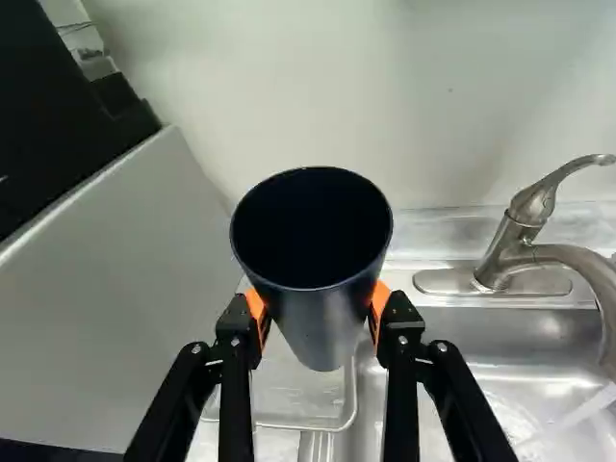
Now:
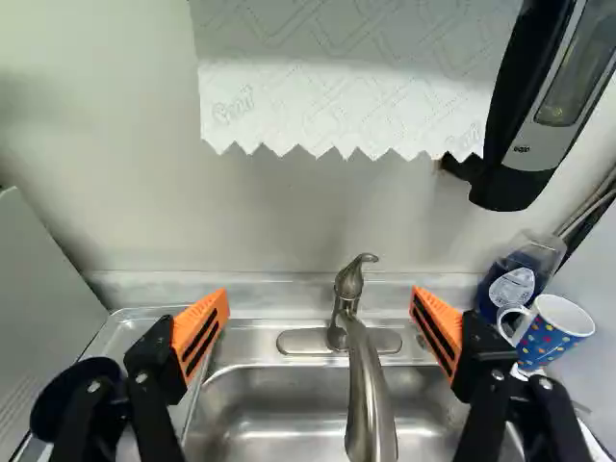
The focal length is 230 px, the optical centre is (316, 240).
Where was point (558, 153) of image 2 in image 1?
out of view
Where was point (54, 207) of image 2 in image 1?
[196, 153]
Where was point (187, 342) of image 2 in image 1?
moved
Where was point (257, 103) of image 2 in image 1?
out of view
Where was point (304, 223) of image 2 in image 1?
[456, 142]
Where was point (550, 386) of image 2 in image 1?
on the gripper
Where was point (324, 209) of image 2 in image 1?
[489, 119]
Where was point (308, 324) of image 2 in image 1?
[443, 265]
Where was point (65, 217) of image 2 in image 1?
[206, 162]
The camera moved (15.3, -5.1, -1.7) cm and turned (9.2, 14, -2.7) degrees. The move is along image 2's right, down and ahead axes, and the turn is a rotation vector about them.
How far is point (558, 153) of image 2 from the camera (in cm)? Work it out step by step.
Match in image 1: out of view, so can't triangulate
Depth ≈ 27.8 cm
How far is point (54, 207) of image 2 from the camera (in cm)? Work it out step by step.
Match in image 1: (196, 153)
Lens distortion: too large to triangulate
Depth ≈ 40.2 cm
